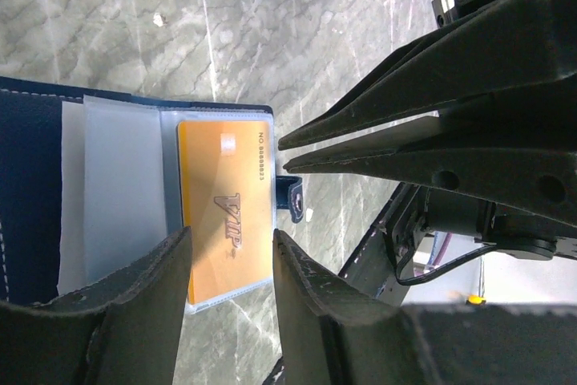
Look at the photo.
Question: Depth estimate for the navy blue bifold card holder near 12,106, please. Measure in cm.
Answer: Approximately 11.4 cm.

Question: the depth at the tan-orange credit card near 224,147 in cm?
Answer: Close to 16.6 cm.

Question: length the tan-orange credit card near 224,147 please
Measure in cm.
Answer: My estimate is 8.5 cm.

